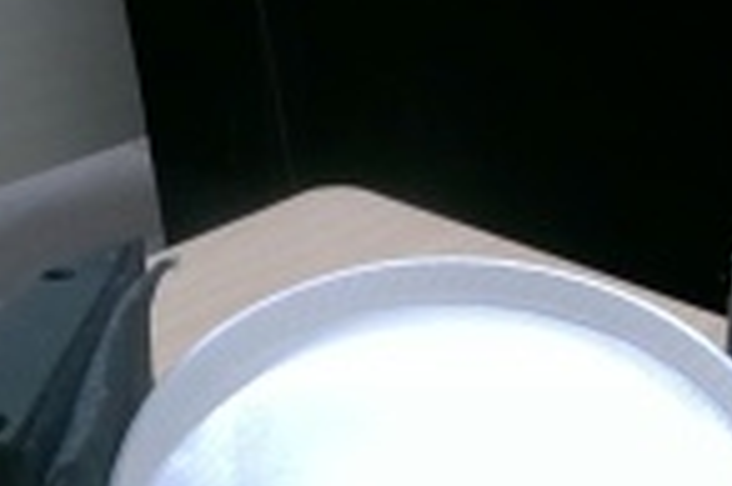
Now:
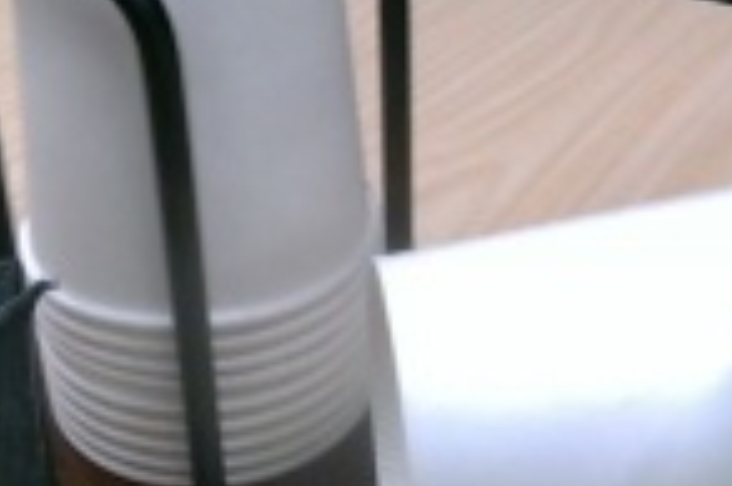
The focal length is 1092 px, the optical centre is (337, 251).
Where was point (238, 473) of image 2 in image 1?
out of view
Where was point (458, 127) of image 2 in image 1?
out of view
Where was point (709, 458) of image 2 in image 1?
out of view
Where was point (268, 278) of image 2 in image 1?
out of view
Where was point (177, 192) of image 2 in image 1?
out of view
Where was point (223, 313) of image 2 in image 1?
out of view
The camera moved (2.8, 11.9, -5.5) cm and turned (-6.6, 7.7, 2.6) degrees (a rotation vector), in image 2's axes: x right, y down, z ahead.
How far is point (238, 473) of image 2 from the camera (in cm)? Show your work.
In image 1: out of view, so can't triangulate
Estimated depth ≈ 22.3 cm
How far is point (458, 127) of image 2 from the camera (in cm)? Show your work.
In image 1: out of view, so can't triangulate
Estimated depth ≈ 38.9 cm
